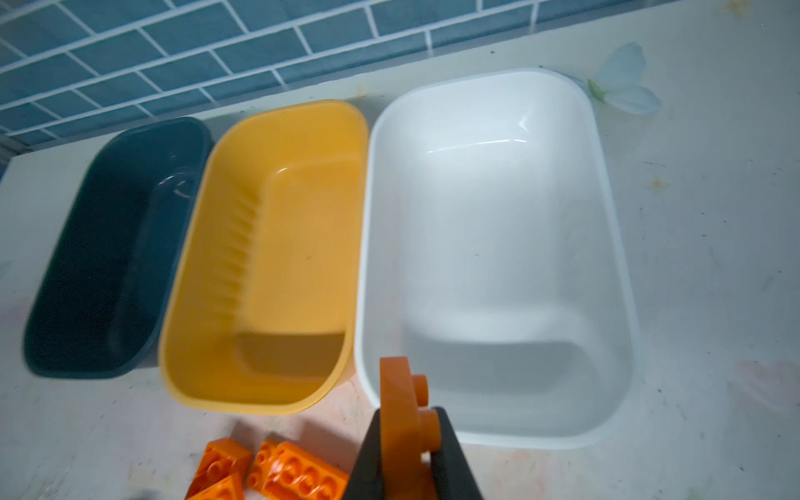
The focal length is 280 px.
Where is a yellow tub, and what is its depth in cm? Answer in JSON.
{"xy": [256, 341], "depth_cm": 27.5}
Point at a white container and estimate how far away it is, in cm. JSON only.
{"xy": [496, 287], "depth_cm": 23.5}
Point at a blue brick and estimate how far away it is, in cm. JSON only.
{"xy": [203, 26], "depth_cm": 34.3}
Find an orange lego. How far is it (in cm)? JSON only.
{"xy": [226, 459], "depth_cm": 22.9}
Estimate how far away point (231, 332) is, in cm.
27.5
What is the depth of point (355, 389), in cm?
24.3
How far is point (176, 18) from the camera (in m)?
0.334
